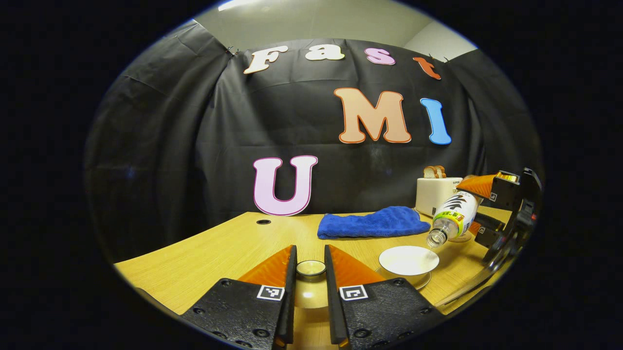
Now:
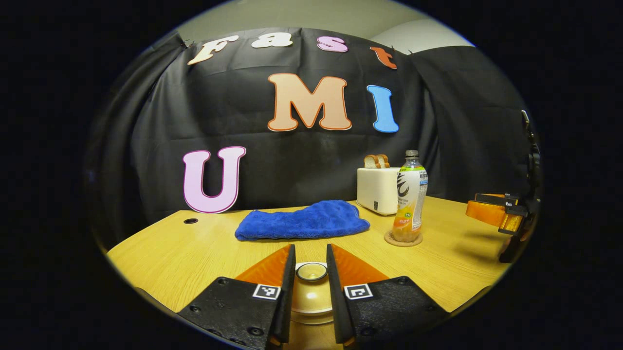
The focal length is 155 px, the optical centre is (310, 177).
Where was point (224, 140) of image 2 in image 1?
[296, 149]
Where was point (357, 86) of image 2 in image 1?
[412, 100]
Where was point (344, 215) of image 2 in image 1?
[409, 218]
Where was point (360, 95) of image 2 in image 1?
[416, 109]
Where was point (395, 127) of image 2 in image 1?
[448, 139]
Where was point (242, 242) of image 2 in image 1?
[322, 240]
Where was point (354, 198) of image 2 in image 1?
[413, 205]
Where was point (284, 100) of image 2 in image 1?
[351, 114]
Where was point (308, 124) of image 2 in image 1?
[374, 137]
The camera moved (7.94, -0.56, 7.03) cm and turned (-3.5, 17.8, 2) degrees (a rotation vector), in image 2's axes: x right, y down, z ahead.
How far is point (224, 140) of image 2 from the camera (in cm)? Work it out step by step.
Match in image 1: (296, 149)
Lens distortion: too large to triangulate
Estimated depth ≈ 53.8 cm
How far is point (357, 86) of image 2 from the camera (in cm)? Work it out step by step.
Match in image 1: (412, 100)
Lens distortion: too large to triangulate
Estimated depth ≈ 59.8 cm
